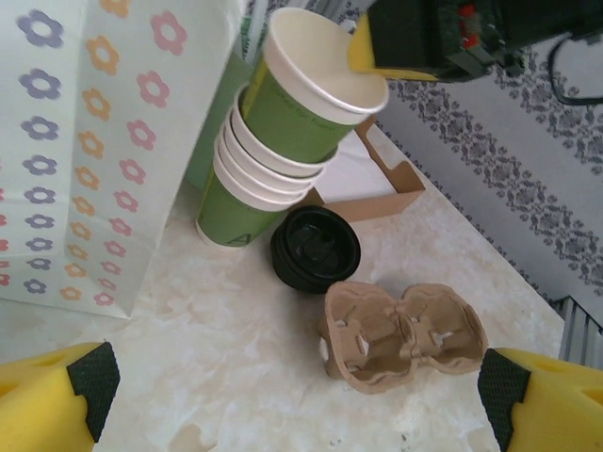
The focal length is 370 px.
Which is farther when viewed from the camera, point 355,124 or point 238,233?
point 238,233

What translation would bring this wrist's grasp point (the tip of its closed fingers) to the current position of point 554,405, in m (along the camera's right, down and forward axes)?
(0.048, -0.001, -0.025)

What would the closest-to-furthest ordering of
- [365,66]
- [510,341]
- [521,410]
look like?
1. [521,410]
2. [365,66]
3. [510,341]

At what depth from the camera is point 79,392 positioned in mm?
80

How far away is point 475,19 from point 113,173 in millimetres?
192

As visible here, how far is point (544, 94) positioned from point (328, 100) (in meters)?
0.566

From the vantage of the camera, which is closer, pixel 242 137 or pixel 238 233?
pixel 242 137

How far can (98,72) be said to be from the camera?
150 millimetres

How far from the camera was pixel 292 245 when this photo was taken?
0.379 m

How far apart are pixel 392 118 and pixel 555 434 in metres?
0.768

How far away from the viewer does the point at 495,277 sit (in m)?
0.599

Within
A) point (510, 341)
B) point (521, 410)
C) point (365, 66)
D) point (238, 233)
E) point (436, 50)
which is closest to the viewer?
point (521, 410)

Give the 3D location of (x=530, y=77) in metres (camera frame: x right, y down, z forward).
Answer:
(0.386, -0.248, 0.601)

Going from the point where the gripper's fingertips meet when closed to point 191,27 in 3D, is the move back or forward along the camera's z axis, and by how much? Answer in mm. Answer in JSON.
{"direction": "forward", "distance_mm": 34}

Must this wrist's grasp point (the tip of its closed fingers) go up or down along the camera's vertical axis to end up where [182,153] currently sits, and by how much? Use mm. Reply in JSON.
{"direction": "up", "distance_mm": 68}

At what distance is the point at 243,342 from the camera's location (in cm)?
33.2

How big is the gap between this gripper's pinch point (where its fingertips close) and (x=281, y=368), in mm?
259

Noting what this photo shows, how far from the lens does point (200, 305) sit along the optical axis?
1.094 ft

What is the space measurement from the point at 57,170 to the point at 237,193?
131mm

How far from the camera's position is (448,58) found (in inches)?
7.35

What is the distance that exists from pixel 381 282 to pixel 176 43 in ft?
1.269

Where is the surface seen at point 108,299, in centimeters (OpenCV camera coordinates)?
(-14.1, 5.3, 27.8)

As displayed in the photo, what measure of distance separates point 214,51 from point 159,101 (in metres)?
0.035

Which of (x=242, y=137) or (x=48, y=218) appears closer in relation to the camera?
(x=48, y=218)

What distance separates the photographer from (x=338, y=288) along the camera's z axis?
358 mm

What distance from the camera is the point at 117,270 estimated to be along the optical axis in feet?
0.807

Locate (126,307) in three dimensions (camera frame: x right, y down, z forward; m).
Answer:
(-0.128, 0.060, 0.281)
